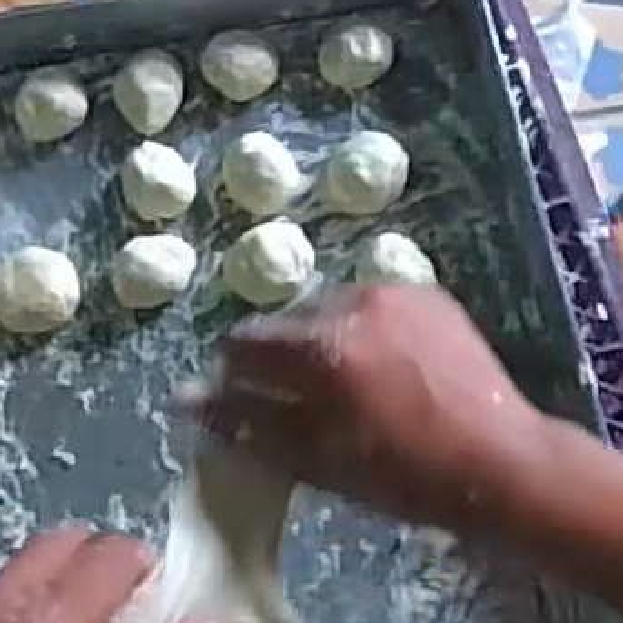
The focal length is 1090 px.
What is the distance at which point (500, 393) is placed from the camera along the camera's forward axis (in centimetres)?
41.7

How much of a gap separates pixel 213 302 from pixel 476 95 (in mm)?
200

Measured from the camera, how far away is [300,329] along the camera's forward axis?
400mm

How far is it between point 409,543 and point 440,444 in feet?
0.75

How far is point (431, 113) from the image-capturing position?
2.132ft

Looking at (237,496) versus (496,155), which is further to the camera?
(496,155)

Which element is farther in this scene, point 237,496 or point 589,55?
point 589,55

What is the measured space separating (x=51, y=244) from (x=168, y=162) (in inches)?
3.33

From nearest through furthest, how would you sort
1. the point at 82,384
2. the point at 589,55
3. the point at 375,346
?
the point at 375,346
the point at 82,384
the point at 589,55

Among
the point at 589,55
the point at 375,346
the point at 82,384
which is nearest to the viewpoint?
the point at 375,346

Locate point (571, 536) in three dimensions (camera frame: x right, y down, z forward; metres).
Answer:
(0.088, 0.075, 0.389)

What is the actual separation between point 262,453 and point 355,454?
0.147ft

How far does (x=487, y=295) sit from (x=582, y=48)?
0.41 metres

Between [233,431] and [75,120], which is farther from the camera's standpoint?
[75,120]

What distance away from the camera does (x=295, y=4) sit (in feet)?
2.11

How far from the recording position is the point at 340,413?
39.2 centimetres

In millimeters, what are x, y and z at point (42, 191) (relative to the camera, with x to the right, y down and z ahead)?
(-163, -72, 652)

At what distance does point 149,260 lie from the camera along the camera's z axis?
0.61m

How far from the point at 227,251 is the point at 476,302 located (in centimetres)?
14.4

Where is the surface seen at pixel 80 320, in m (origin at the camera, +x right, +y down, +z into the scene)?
(-0.133, 0.005, 0.630)

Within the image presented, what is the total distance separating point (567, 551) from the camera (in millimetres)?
391

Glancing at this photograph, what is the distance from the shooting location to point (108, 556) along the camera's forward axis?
1.229ft

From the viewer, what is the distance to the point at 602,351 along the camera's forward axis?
0.63 metres
